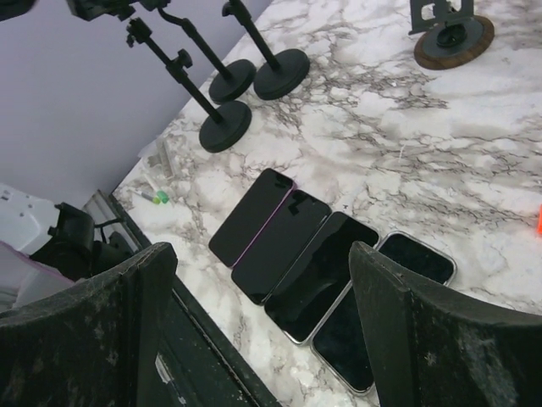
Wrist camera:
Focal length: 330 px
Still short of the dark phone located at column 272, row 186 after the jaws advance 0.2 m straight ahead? Yes
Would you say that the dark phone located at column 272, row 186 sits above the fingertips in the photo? Yes
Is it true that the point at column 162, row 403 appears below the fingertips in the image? Yes
